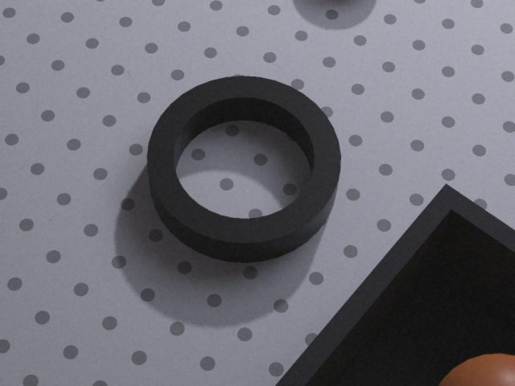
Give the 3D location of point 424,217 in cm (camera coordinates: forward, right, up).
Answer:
(55.5, 8.0, -1.2)

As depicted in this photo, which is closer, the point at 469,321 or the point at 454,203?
the point at 454,203

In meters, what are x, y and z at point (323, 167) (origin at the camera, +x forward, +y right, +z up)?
(0.626, 0.035, 0.014)

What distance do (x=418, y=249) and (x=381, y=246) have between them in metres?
0.08

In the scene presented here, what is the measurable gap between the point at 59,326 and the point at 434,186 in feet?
0.72

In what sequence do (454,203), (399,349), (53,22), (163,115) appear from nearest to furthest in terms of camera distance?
(454,203), (399,349), (163,115), (53,22)

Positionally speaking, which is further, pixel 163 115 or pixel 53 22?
pixel 53 22

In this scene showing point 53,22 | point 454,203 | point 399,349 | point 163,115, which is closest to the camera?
point 454,203

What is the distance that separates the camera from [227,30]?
0.70 m

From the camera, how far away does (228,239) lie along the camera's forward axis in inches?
23.76

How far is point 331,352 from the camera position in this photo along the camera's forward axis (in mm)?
521

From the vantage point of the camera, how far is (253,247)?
608 millimetres

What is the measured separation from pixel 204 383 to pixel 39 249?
0.12 metres

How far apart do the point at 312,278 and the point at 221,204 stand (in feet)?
0.22

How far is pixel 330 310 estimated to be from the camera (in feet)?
2.01

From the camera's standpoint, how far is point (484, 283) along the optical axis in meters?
0.59

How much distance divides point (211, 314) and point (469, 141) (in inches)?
7.12

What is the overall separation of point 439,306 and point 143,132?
0.19m

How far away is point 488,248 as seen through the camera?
56.0cm

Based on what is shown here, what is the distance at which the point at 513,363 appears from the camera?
0.54m

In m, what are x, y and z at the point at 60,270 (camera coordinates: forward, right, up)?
(0.619, -0.105, -0.041)

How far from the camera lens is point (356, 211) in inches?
25.22
